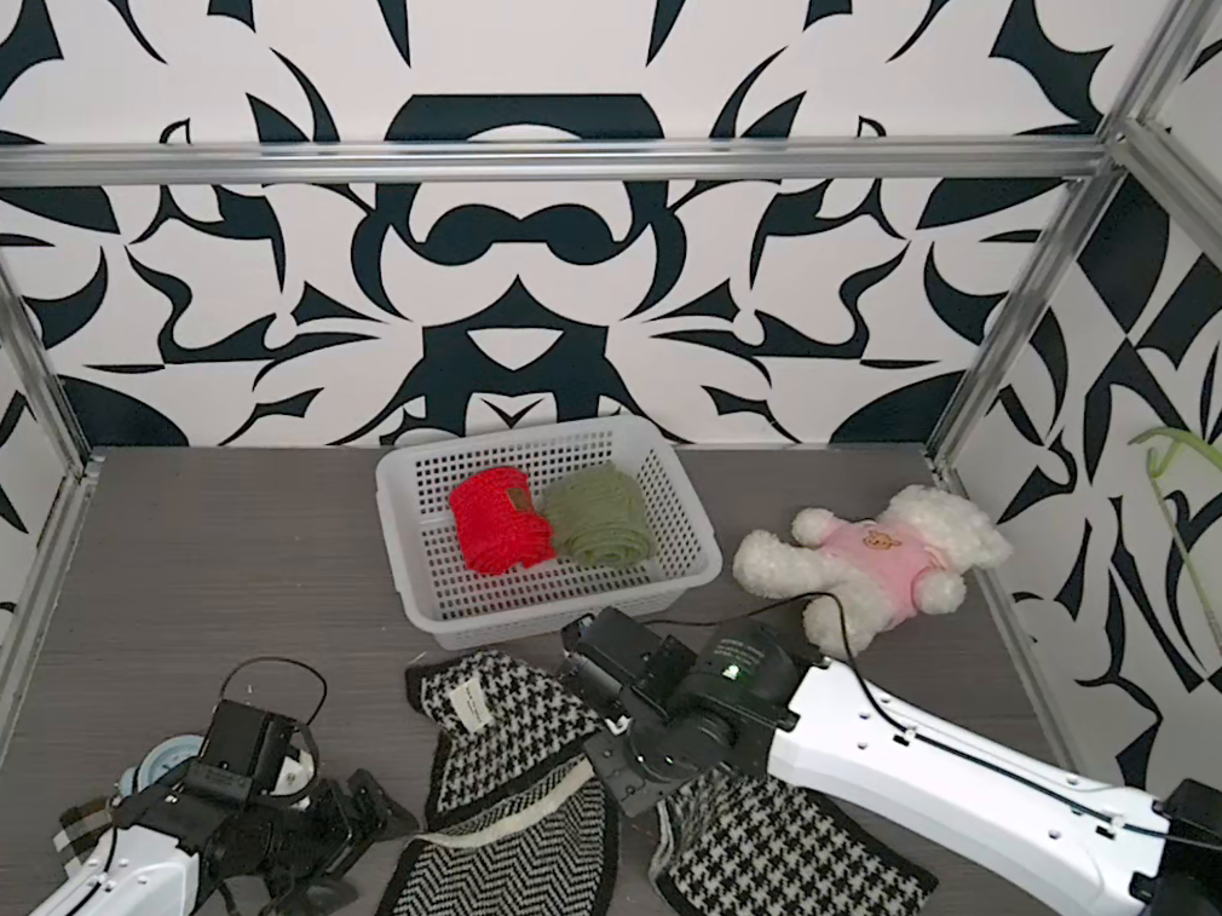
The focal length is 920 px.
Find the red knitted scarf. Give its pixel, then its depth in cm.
(496, 536), 104.1 cm
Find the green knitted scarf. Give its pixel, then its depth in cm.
(599, 516), 106.1 cm
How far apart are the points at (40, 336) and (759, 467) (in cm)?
93.6
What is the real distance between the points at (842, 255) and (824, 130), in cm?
16.4
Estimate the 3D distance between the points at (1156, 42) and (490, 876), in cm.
99.8
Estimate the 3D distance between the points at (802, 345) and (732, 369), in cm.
8.8
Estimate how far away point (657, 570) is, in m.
1.087
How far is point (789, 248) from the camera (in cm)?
104.1
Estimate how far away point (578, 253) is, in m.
1.042
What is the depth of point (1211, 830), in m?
0.433
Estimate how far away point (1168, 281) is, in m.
0.880
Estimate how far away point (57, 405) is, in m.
1.170
